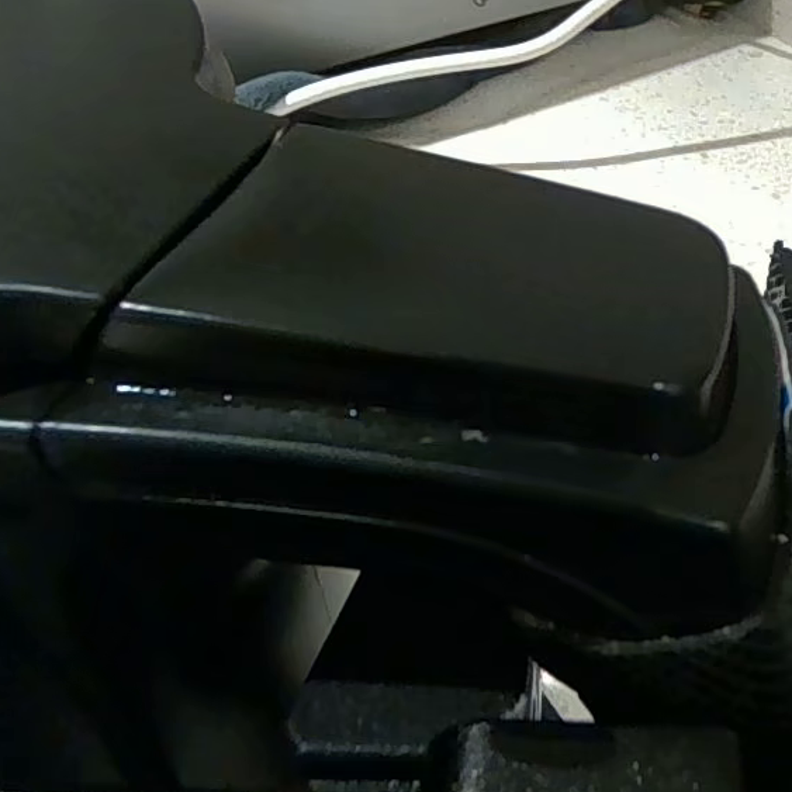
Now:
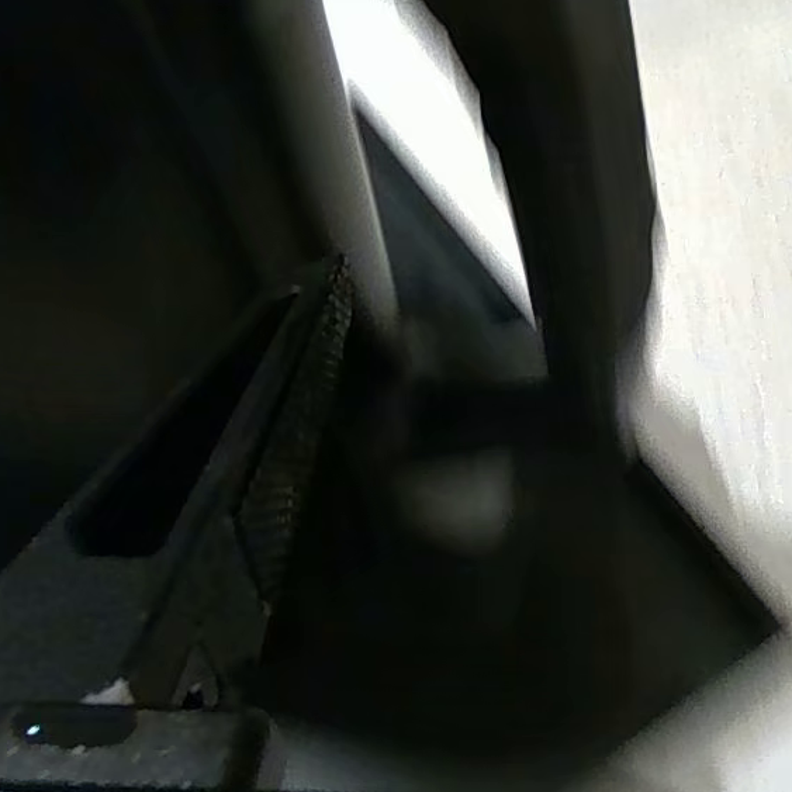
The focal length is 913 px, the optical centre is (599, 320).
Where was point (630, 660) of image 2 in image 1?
out of view
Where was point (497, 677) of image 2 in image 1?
out of view
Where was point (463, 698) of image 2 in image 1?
out of view
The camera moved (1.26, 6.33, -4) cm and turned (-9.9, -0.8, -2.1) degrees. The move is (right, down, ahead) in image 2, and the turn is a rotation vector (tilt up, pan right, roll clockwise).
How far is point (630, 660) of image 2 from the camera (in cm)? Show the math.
Same point in image 1: out of view, so can't triangulate
Depth by eye ≈ 22.0 cm
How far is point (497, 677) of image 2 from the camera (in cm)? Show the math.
Same point in image 1: out of view, so can't triangulate
Depth by eye ≈ 21.2 cm
